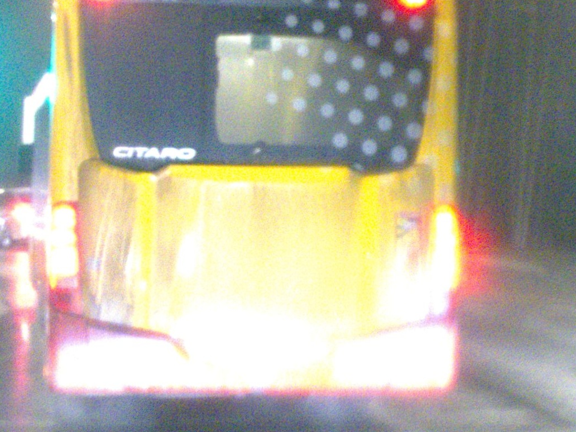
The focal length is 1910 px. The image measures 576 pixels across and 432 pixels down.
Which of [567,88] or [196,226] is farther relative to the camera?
[567,88]

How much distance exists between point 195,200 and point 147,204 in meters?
0.28

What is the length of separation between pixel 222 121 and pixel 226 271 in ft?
2.82

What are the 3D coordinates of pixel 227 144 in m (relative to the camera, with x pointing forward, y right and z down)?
(11.01, -0.35, -0.41)

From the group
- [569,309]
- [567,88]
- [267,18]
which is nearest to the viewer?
[267,18]

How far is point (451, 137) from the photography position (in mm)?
11203

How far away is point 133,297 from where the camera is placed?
10975 mm

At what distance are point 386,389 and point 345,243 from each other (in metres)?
0.88

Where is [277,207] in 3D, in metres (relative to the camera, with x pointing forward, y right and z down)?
(11.07, -0.06, -0.05)

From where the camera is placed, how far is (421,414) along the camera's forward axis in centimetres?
1124

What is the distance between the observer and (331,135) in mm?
11126

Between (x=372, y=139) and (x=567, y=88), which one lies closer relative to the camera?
(x=372, y=139)

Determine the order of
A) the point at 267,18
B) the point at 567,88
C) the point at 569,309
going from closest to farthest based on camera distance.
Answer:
the point at 267,18 → the point at 569,309 → the point at 567,88

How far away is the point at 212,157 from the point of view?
11035 mm

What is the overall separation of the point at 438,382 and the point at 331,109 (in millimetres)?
1714

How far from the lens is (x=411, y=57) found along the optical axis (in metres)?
11.1

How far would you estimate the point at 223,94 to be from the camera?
11.0m

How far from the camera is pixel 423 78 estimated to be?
11.1 m

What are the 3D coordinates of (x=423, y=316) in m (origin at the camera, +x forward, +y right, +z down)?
(11.18, 0.80, 0.59)

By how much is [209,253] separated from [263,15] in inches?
55.0

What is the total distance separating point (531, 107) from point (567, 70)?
60.6 inches

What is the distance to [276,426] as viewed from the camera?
11136 millimetres
